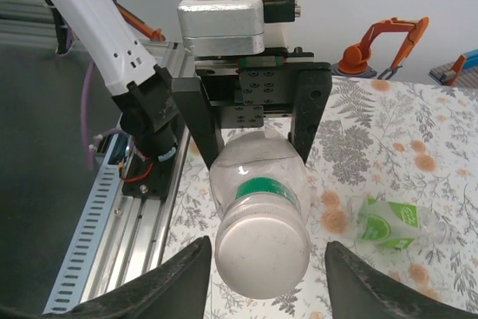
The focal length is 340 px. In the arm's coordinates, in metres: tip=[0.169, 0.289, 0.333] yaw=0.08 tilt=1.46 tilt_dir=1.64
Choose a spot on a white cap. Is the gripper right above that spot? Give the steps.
White cap: at (263, 240)
Where the gripper would land: (267, 247)
Gap right in the image ≈ -0.003 m
Gap up in the image ≈ -0.004 m
Image right, in the arm's axes = (cos(yaw), sin(yaw)) = (cos(0.08), sin(0.08)) = (0.997, 0.080)
Image up, in the arm's axes = (-sin(yaw), cos(yaw)) = (-0.080, 0.997)
Move = gap right × image right + gap up × image up = -0.003 × (0.997, 0.080) + (-0.004) × (-0.080, 0.997) = (-0.003, -0.004) m
Goal = tip + move = (0.169, 0.289) + (-0.003, -0.004) = (0.166, 0.285) m
Distance to move = √((-0.003)² + (-0.004)²) = 0.005 m
Lined up (within 0.02 m)? 0.005 < 0.02, so yes
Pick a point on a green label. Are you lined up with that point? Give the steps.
Green label: at (257, 185)
Where the gripper would land: (267, 247)
Gap right in the image ≈ -0.006 m
Gap up in the image ≈ 0.035 m
Image right, in the arm's axes = (cos(yaw), sin(yaw)) = (cos(0.08), sin(0.08)) = (0.997, 0.080)
Image up, in the arm's axes = (-sin(yaw), cos(yaw)) = (-0.080, 0.997)
Move = gap right × image right + gap up × image up = -0.006 × (0.997, 0.080) + 0.035 × (-0.080, 0.997) = (-0.009, 0.034) m
Goal = tip + move = (0.169, 0.289) + (-0.009, 0.034) = (0.160, 0.323) m
Distance to move = √((-0.009)² + 0.034²) = 0.035 m
Lined up (within 0.02 m)? 0.035 ≥ 0.02, so no
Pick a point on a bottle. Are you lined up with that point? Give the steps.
Bottle: at (384, 222)
Where the gripper would land: (267, 247)
Gap right in the image ≈ 0.184 m
Gap up in the image ≈ 0.178 m
Image right, in the arm's axes = (cos(yaw), sin(yaw)) = (cos(0.08), sin(0.08)) = (0.997, 0.080)
Image up, in the arm's axes = (-sin(yaw), cos(yaw)) = (-0.080, 0.997)
Move = gap right × image right + gap up × image up = 0.184 × (0.997, 0.080) + 0.178 × (-0.080, 0.997) = (0.169, 0.192) m
Goal = tip + move = (0.169, 0.289) + (0.169, 0.192) = (0.338, 0.481) m
Distance to move = √(0.169² + 0.192²) = 0.256 m
Lined up (within 0.02 m)? 0.256 ≥ 0.02, so no
